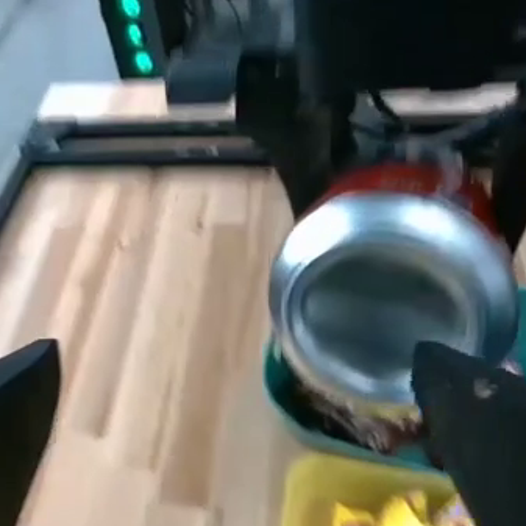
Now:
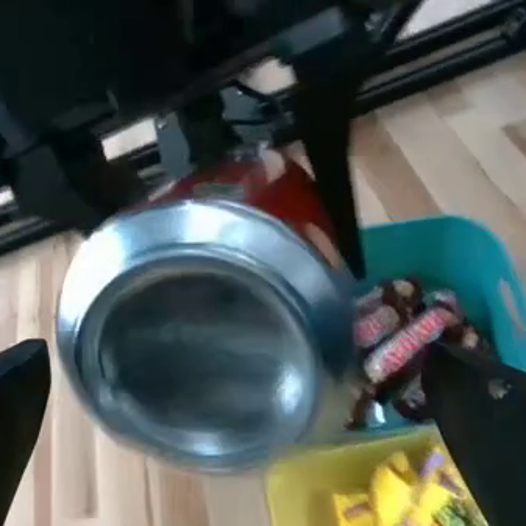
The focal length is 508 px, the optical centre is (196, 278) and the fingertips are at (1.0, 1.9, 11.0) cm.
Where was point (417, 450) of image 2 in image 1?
[437, 496]
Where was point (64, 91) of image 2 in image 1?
[387, 66]
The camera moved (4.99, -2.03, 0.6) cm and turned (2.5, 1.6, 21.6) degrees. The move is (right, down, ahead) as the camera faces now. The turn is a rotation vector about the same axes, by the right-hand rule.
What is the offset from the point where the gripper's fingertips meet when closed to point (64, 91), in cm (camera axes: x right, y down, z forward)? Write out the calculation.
In image 1: (387, 66)
Lens distortion: small
Corrected for the turn = (387, 66) rotated by (-2.5, -1.6, -21.6) degrees = (283, 42)
Parallax in x = 283 - 64 = 219 px
Pixels from centre = 283 - 196 = 87 px
Depth = (focal length * move right - pixels from centre * move ahead) / parallax = (508 * 4.99 - 87 * 0.6) / 219 = (2534.92 - 52.2) / 219 = 2482.72 / 219 = 11.3 cm
Right of the camera = (x - centre x) * depth / focal length = (64 - 196) * 11.3 / 508 = -2.9 cm
Down from the camera = (y - centre y) * depth / focal length = (91 - 278) * 11.3 / 508 = -4.2 cm
From the fingertips = (right, down, depth) - fingertips = (-2.9, -4.2, 11.3) - (1.0, 1.9, 11.0) = (-3.9, -6.1, 0.3) cm
Between the fingers? no
